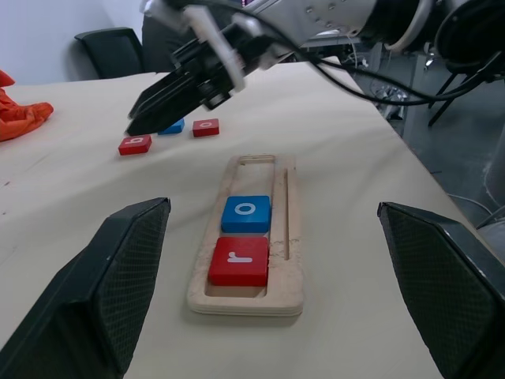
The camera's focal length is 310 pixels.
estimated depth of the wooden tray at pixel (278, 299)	152 millimetres
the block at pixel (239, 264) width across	30 millimetres
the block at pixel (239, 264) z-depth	166 millimetres
